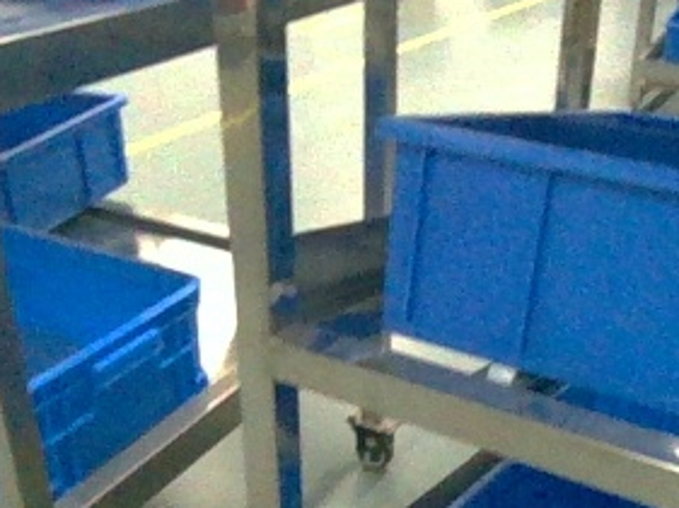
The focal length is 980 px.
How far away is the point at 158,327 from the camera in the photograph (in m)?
1.157

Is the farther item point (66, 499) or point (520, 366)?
point (66, 499)

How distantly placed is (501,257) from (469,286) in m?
0.037

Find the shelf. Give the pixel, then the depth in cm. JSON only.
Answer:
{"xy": [250, 262], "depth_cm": 78.5}

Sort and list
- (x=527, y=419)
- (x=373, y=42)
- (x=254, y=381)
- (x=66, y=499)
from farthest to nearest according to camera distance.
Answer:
(x=373, y=42)
(x=66, y=499)
(x=254, y=381)
(x=527, y=419)

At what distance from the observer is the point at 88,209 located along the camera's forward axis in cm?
189.3

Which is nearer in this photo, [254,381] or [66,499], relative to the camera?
[254,381]

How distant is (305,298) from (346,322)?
4.6 cm

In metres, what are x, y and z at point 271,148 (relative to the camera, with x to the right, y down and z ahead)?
(-0.050, -0.077, 0.750)

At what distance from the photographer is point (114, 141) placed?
1.900 m

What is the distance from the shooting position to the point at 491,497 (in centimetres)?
105.4

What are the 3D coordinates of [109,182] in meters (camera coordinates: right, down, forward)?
(-0.437, -0.131, 1.921)

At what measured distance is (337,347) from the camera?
2.576 ft

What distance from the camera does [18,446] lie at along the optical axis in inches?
37.49

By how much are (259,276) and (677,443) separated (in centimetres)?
34.3

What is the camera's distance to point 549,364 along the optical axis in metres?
0.725

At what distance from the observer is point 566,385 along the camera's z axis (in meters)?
0.795

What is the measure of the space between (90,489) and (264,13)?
606 mm
